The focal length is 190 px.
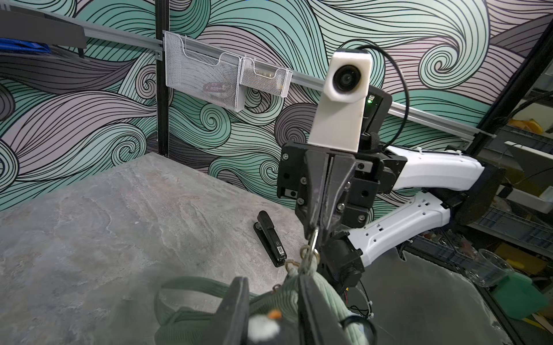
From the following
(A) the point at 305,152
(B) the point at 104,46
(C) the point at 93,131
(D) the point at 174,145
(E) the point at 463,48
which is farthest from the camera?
(D) the point at 174,145

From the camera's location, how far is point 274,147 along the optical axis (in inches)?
28.56

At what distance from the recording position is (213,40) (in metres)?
0.641

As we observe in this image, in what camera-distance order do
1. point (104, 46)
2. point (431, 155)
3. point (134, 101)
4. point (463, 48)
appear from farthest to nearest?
1. point (134, 101)
2. point (104, 46)
3. point (463, 48)
4. point (431, 155)

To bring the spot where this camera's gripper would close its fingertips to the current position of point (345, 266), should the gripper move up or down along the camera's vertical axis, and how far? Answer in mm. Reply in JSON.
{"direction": "down", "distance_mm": 124}

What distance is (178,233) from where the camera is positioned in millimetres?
514

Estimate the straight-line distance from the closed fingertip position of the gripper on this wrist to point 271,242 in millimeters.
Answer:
444

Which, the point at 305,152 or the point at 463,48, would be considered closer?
the point at 305,152

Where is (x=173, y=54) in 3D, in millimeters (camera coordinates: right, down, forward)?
(-319, -365, 619)

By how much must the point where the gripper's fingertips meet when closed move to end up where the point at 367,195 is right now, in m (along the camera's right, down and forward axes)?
(0.093, -0.032, 0.097)

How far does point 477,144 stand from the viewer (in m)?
0.527

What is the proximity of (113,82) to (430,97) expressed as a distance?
0.932 meters

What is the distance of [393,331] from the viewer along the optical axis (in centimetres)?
44.3

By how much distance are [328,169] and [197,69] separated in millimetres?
615

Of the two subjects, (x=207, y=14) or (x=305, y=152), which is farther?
(x=207, y=14)

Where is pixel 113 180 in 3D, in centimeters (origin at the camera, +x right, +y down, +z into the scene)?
(-50.9, 1.2, 61.7)

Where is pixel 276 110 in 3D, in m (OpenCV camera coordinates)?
(0.013, -0.212, 0.672)

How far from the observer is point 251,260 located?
0.506 meters

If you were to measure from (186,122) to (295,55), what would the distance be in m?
0.492

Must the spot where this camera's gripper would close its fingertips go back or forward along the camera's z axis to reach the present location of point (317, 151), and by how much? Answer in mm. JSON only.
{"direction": "forward", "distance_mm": 83}

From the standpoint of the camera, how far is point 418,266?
0.654 metres

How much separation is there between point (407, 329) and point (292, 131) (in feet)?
1.948

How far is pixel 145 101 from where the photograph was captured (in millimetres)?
724

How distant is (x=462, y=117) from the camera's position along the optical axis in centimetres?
52.8

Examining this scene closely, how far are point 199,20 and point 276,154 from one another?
1.590 ft

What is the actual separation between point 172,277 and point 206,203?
0.250 m

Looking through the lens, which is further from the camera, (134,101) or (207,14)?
(134,101)
